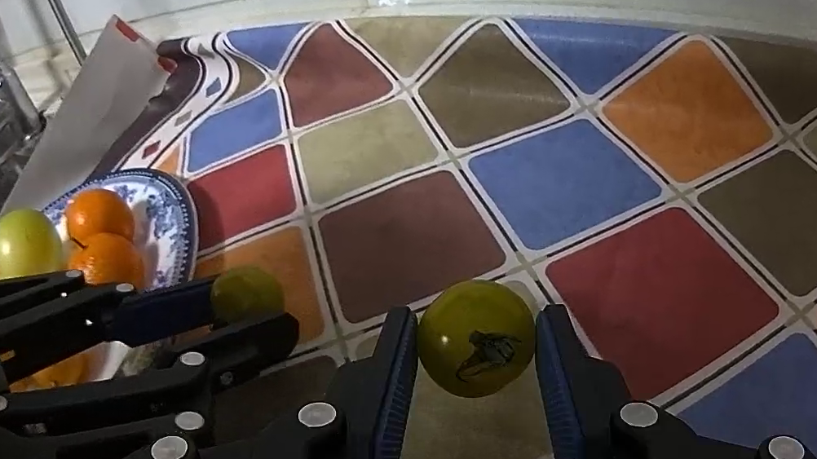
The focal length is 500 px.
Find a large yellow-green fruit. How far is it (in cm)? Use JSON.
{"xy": [475, 335], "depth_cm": 11.1}
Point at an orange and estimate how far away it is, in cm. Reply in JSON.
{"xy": [94, 209], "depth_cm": 20.7}
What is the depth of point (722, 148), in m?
0.227
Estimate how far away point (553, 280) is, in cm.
18.9
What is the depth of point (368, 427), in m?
0.076
